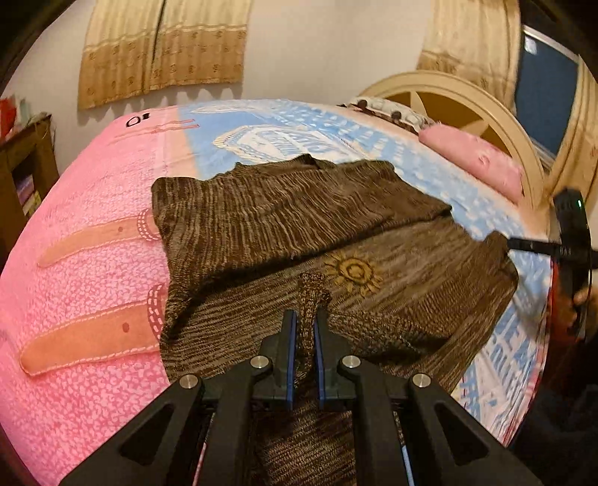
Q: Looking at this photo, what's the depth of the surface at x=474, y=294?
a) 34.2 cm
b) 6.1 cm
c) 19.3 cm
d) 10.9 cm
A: c
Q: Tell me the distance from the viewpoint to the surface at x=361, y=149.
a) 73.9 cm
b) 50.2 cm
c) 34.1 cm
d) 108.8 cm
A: b
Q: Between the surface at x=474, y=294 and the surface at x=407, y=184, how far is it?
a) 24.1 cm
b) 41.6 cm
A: a
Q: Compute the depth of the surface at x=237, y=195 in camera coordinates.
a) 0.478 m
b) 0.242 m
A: b
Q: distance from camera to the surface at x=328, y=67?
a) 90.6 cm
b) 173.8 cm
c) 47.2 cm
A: b
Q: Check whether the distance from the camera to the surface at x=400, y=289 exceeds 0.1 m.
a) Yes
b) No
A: a
